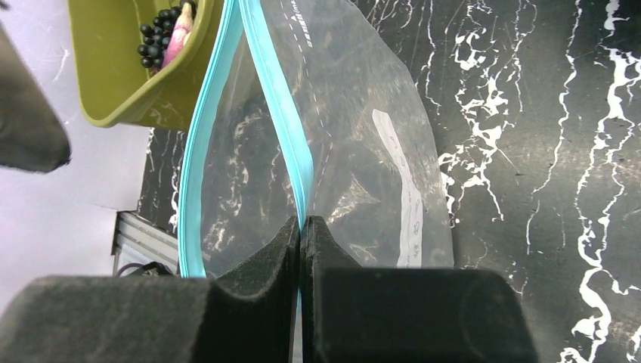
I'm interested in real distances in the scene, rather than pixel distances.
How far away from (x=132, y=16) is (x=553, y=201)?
0.70m

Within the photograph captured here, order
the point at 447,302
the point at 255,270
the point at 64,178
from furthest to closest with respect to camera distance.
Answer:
1. the point at 64,178
2. the point at 255,270
3. the point at 447,302

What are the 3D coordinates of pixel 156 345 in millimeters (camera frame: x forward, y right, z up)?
(31, -16, -15)

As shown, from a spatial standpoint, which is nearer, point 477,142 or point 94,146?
point 477,142

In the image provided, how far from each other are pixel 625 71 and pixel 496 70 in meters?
0.10

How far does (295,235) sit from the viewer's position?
0.13 meters

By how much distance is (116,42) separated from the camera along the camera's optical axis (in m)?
0.54

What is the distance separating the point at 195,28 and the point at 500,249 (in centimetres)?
38.2

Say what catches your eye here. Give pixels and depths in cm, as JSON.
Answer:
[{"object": "basket", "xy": [113, 76], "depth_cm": 51.0}]

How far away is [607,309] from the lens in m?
0.28

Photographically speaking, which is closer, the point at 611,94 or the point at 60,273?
the point at 611,94

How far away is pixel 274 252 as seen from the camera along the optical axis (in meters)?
0.10

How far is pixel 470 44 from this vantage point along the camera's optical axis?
35.2 cm

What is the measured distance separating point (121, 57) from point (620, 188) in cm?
67.3

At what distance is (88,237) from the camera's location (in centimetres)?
65.2

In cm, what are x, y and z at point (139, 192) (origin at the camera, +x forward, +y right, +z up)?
(67.4, -37.5, -1.6)

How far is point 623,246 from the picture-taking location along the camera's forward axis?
0.28m

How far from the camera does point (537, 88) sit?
0.32 meters
